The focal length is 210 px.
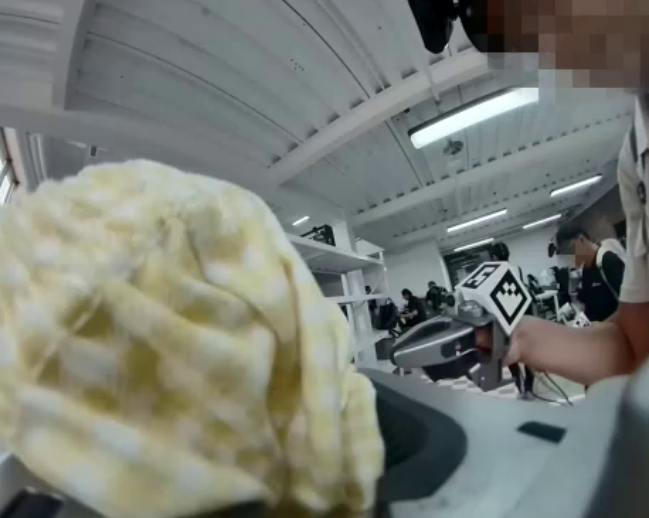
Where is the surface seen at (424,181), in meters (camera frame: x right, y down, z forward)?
(1.512, -1.152, 3.015)

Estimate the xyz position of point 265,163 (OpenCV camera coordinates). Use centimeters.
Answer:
(-61.0, -102.8, 211.1)

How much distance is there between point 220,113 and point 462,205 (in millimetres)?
4556

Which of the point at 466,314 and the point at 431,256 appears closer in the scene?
the point at 466,314

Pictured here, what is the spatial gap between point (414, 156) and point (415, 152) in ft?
0.252

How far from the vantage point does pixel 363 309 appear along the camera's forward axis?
2972 mm

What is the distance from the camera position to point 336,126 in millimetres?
1724

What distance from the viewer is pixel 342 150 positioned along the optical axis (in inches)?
84.64

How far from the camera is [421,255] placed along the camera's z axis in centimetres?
568.8

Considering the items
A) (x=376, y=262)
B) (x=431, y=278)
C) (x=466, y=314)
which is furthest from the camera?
(x=431, y=278)

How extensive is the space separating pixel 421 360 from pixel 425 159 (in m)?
2.877

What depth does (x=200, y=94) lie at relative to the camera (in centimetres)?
117.2

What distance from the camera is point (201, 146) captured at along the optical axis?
151.6 cm

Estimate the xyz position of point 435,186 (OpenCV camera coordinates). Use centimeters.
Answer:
(173.1, -112.0, 308.0)

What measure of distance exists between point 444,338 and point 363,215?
370.4cm

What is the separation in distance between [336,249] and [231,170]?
1.199 meters

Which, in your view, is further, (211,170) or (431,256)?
(431,256)

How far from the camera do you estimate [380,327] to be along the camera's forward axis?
2565 mm

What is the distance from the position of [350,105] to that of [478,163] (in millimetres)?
2249

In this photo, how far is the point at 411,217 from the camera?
4.303 metres

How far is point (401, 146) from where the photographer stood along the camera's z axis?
2.194 meters

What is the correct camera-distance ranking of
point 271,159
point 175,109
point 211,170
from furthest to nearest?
point 271,159, point 211,170, point 175,109
